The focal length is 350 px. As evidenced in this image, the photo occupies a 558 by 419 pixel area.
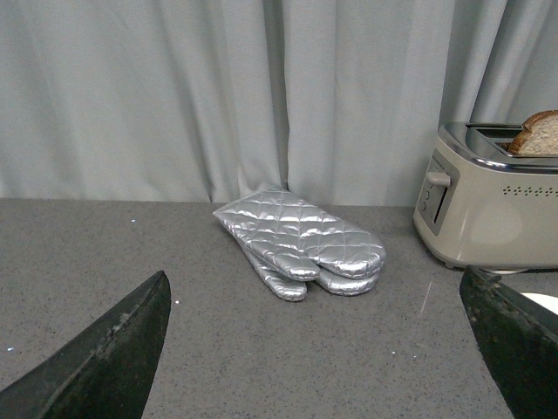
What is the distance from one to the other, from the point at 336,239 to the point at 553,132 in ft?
1.058

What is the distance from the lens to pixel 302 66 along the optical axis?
535mm

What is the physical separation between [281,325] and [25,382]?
400mm

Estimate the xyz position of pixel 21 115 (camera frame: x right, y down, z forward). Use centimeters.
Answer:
(-44.6, -17.1, 59.7)

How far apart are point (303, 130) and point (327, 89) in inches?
3.00

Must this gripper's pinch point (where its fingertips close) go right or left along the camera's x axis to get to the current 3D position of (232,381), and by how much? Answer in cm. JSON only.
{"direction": "left", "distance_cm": 6.0}

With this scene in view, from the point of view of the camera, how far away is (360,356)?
404 mm

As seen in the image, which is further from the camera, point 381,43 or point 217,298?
point 381,43

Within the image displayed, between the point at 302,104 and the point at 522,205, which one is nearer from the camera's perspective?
the point at 522,205

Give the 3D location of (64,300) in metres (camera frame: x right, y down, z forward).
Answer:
(-0.287, 0.115, 0.463)

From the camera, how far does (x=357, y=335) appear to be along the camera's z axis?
43.0cm

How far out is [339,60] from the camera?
551 mm

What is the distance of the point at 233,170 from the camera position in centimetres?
66.8

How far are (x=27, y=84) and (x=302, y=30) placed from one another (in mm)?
459

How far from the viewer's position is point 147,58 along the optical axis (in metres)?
0.544

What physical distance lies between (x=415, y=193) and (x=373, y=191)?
0.261 feet

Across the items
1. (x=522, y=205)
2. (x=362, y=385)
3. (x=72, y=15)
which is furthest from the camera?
(x=72, y=15)

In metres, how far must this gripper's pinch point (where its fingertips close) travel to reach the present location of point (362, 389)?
0.327

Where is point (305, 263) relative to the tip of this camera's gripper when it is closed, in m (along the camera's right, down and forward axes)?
(0.026, 0.048, 0.374)

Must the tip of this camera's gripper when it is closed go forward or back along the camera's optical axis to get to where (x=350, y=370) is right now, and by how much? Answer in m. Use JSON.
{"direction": "forward", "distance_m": 0.287}

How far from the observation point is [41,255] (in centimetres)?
54.0

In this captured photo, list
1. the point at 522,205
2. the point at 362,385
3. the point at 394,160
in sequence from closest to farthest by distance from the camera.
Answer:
the point at 362,385 < the point at 522,205 < the point at 394,160

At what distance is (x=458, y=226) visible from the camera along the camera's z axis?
494mm

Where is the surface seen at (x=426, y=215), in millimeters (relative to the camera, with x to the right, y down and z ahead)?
(239, 1, 561)

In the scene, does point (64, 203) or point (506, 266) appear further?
point (64, 203)

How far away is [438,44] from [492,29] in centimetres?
7.9

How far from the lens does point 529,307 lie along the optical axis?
3.04 inches
